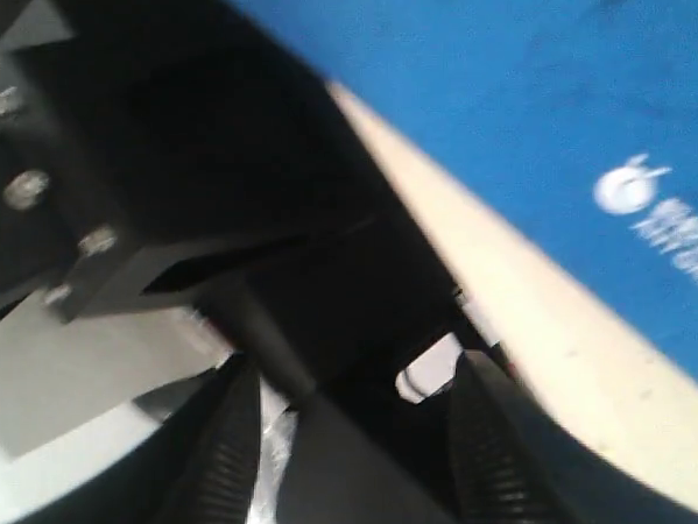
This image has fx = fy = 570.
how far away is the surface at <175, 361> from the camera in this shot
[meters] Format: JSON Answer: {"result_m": 0.307}
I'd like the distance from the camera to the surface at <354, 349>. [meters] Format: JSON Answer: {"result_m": 0.333}
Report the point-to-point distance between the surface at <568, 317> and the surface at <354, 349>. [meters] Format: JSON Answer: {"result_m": 0.195}
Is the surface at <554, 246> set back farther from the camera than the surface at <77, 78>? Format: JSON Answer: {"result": false}
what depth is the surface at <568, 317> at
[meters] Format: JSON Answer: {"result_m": 0.149}
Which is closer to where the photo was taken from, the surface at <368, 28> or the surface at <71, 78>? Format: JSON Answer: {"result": "surface at <368, 28>"}
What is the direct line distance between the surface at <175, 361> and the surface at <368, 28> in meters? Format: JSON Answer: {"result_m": 0.224}
